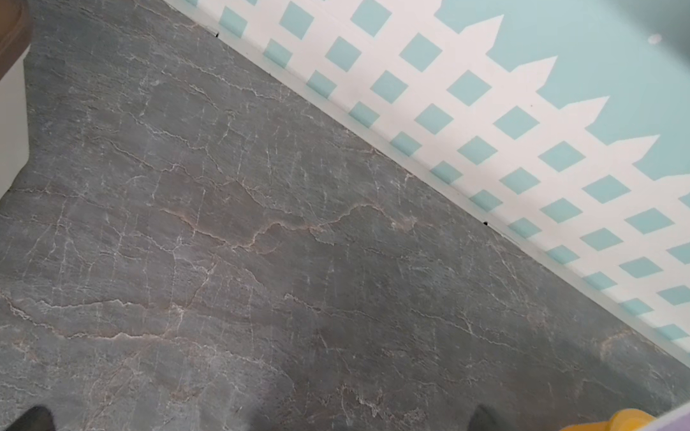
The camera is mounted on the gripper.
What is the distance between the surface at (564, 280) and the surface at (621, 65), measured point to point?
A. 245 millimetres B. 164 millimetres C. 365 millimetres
A
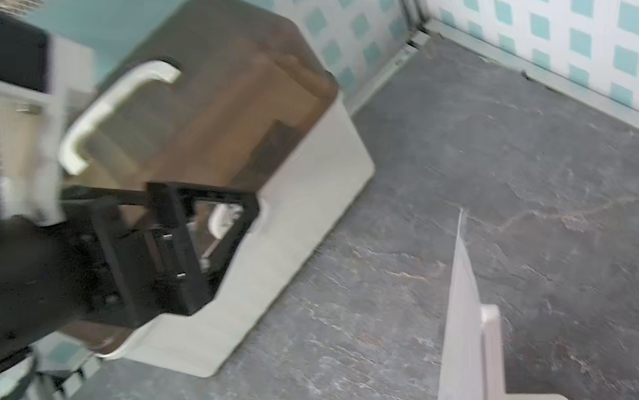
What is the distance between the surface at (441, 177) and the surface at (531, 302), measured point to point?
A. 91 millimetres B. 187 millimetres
B
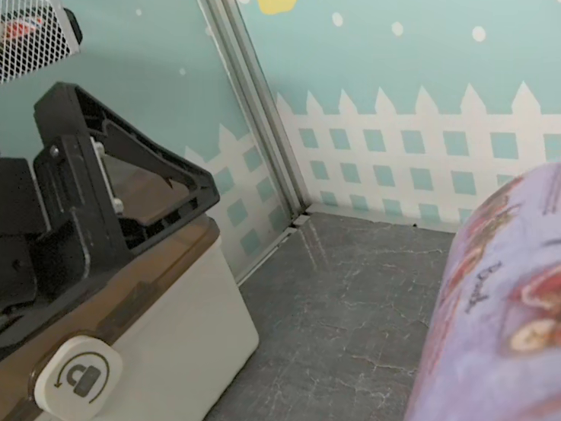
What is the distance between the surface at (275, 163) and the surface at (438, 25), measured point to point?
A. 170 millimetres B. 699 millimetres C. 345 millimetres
C
